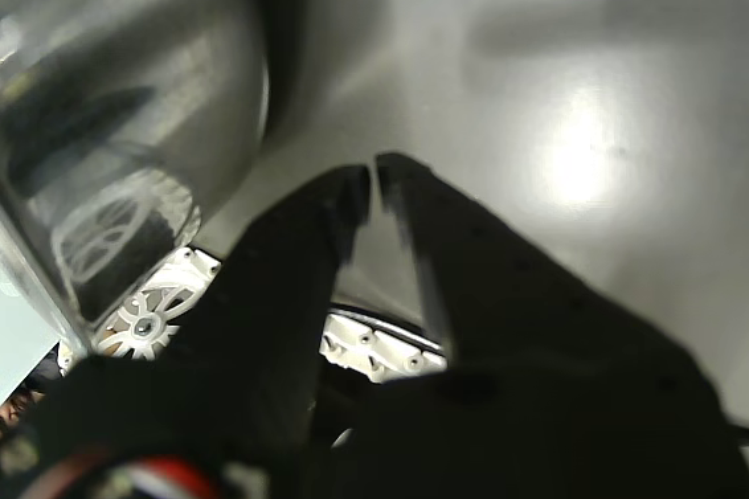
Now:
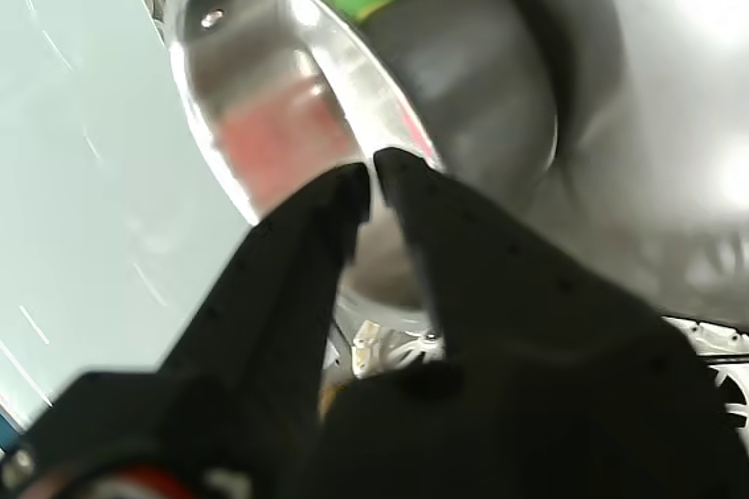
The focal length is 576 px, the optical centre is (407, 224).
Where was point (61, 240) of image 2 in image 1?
out of view
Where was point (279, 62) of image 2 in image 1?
out of view
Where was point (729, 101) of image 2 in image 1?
[564, 82]
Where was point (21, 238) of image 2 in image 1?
out of view
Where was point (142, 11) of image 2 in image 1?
out of view
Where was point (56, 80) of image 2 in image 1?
out of view
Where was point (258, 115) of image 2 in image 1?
out of view
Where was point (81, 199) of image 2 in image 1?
out of view
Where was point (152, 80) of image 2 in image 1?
out of view
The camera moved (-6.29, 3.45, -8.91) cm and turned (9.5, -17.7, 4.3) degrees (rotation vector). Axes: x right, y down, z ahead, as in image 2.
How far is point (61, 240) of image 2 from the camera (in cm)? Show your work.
Same point in image 1: out of view, so can't triangulate
Estimated depth ≈ 49.4 cm
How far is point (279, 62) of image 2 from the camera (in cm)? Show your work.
Same point in image 1: out of view, so can't triangulate
Estimated depth ≈ 35.2 cm
